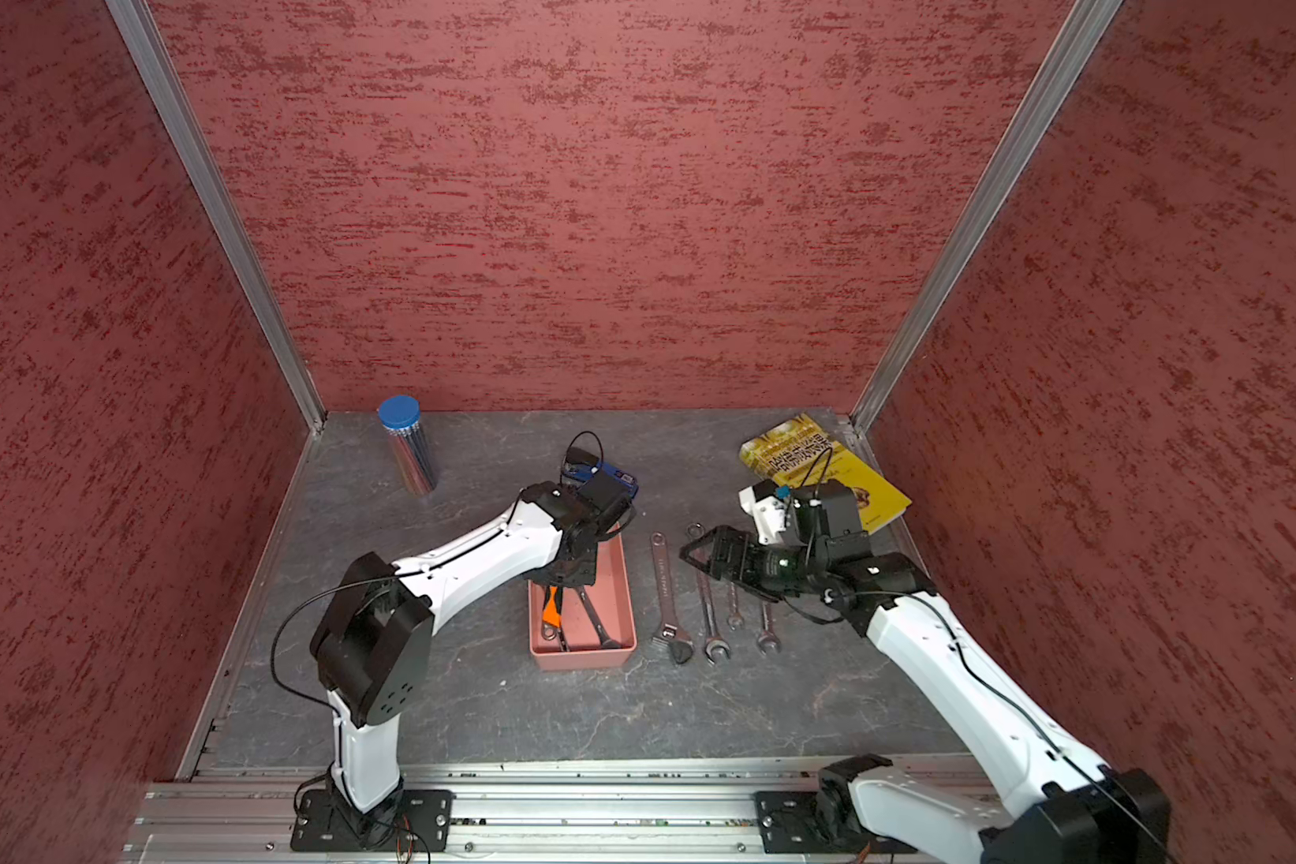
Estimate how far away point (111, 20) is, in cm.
70.4
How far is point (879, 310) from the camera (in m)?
1.072
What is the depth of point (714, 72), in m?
0.766
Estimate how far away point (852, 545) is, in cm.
61.6
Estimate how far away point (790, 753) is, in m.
0.817
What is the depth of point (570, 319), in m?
1.081
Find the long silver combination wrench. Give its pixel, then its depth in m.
(670, 627), 0.927 m
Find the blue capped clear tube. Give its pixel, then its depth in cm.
(399, 415), 95.4 cm
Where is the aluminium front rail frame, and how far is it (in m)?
(624, 858), 0.735 m
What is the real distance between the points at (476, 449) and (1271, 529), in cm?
107.2
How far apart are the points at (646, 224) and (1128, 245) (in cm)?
61.0
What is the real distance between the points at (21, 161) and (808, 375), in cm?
123.0
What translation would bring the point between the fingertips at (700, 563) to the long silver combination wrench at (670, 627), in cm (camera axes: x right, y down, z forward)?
-1.7, 12.5, 12.9
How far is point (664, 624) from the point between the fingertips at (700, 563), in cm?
18.1
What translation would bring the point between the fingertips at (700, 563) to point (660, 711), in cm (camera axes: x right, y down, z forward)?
-4.6, 22.9, 5.4
